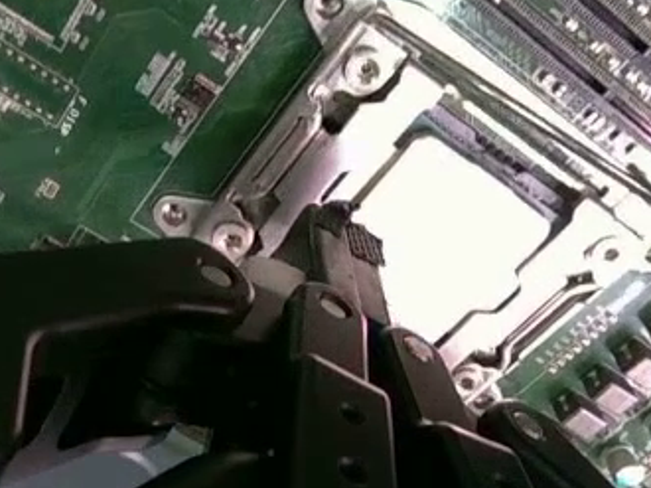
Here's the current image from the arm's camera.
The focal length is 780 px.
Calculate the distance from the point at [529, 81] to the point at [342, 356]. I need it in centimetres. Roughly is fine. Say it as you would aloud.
Eight centimetres
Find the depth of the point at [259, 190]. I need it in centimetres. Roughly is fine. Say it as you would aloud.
Sixteen centimetres
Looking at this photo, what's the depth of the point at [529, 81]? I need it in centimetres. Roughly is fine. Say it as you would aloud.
Sixteen centimetres
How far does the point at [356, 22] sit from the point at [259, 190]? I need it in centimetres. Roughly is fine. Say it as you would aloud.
Four centimetres
